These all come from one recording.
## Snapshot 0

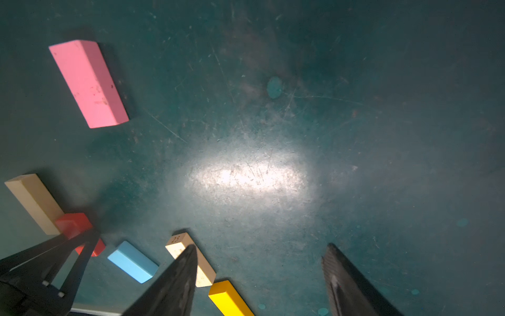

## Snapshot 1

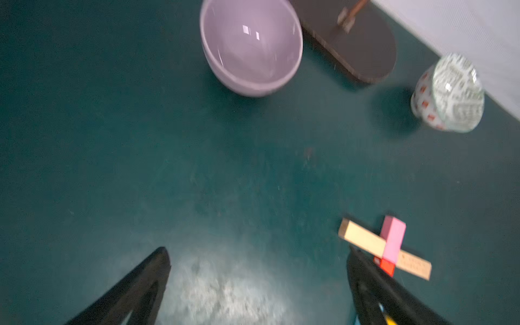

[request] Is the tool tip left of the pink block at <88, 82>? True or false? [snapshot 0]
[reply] False.
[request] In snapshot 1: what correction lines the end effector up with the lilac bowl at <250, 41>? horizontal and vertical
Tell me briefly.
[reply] 1.0 cm left and 10.9 cm up, then it's aligned.
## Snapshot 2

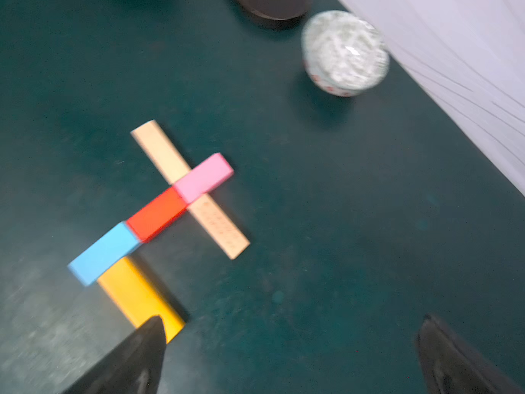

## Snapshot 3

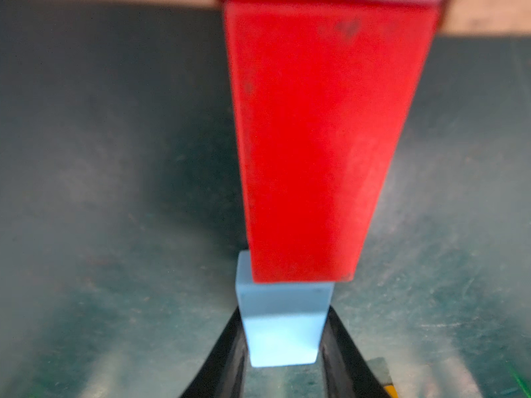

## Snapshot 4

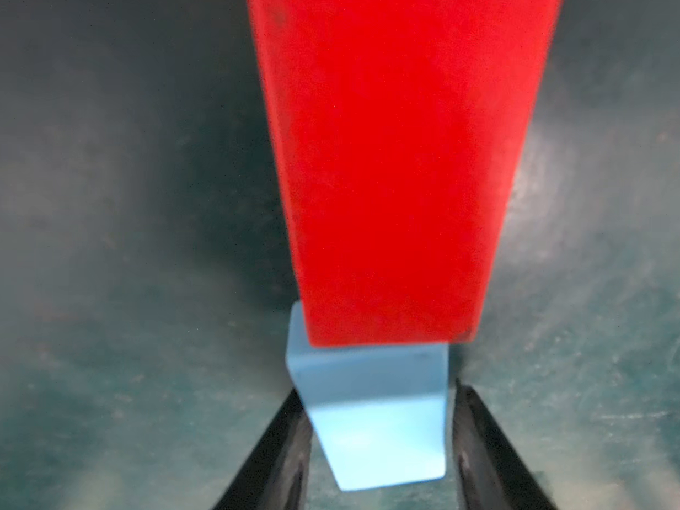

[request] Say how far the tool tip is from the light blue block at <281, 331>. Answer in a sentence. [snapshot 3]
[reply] I'd put it at 1.5 cm.
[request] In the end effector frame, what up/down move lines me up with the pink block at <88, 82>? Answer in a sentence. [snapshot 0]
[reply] It's 7.4 cm up.
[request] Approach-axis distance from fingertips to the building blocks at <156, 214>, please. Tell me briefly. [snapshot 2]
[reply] Looks like 18.0 cm.
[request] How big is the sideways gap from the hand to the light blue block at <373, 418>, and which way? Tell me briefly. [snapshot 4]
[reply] About 0.2 cm left.
